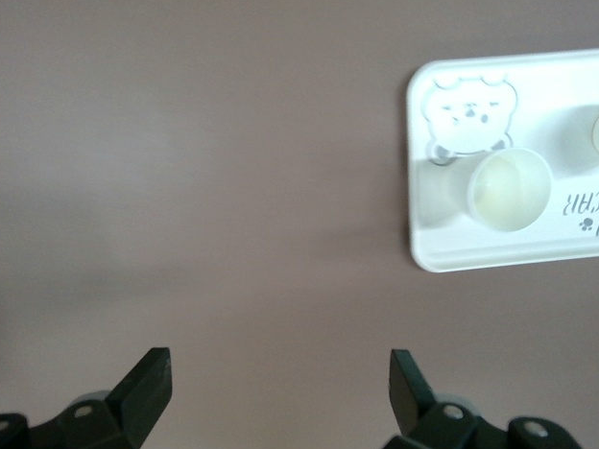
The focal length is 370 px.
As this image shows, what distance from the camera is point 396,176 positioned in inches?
15.87

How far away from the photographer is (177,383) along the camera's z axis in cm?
43.6

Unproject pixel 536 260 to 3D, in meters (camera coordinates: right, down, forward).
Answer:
(0.272, 0.042, 0.421)

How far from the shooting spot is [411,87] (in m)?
0.38

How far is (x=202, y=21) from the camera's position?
36.8 cm

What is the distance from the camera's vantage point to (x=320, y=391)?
44.5 centimetres

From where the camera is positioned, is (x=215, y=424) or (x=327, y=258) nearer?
(x=327, y=258)

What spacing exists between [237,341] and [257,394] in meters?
0.07

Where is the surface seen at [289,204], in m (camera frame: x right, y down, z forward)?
(-0.011, -0.021, 0.404)

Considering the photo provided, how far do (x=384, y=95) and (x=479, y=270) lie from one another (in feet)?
0.74

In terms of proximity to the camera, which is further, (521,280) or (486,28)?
(521,280)

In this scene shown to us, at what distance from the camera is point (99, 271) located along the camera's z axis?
410 mm

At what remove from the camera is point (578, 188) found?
413mm

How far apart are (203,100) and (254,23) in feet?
0.30

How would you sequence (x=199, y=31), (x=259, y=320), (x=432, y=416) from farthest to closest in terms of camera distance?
(x=259, y=320) > (x=199, y=31) > (x=432, y=416)

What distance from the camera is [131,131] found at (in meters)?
0.38

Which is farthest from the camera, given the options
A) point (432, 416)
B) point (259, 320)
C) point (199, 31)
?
point (259, 320)

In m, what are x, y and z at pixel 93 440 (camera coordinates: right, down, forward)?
(-0.049, 0.052, 0.088)

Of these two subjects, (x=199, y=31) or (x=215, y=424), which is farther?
(x=215, y=424)

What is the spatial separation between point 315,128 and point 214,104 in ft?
0.35

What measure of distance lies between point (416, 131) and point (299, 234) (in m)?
0.17

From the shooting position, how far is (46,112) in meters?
0.38

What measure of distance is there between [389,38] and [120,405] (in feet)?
1.27
